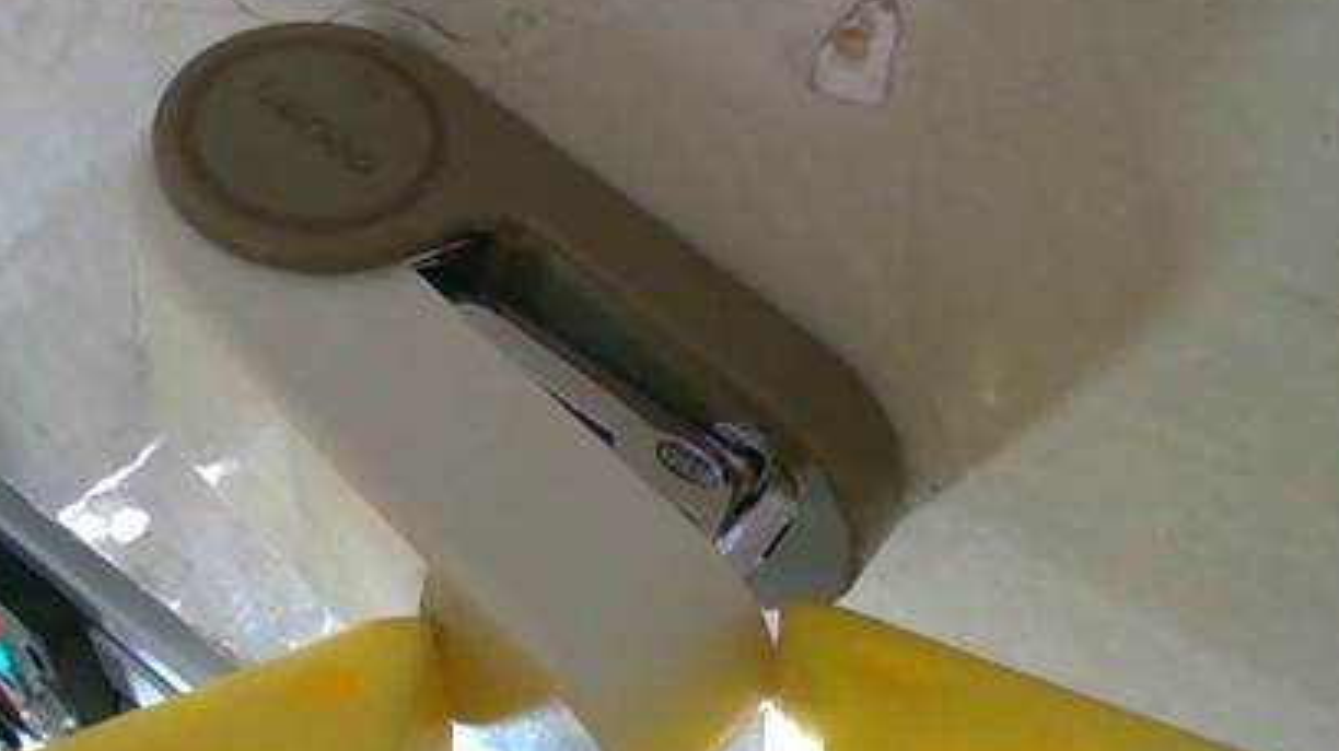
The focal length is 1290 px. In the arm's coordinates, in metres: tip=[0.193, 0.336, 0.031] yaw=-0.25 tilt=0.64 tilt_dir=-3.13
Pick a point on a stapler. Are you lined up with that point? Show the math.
Stapler: pixel (339, 136)
Where the gripper would land if lowered straight down: (606, 677)
Offset right in the image ≈ -0.036 m
Offset up in the image ≈ 0.027 m
Image right, in the arm's axes = (cos(yaw), sin(yaw)) = (cos(-0.25), sin(-0.25)) = (0.969, -0.247)
Image up, in the arm's axes = (-sin(yaw), cos(yaw)) = (0.247, 0.969)
Move = offset right × image right + offset up × image up = -0.036 × (0.969, -0.247) + 0.027 × (0.247, 0.969) = (-0.028, 0.035) m
New position = tip + move = (0.193, 0.336) + (-0.028, 0.035) = (0.165, 0.371) m
Length of the move = √((-0.028)² + 0.035²) = 0.045 m
Lined up (within 0.02 m)? 0.045 ≥ 0.02, so no
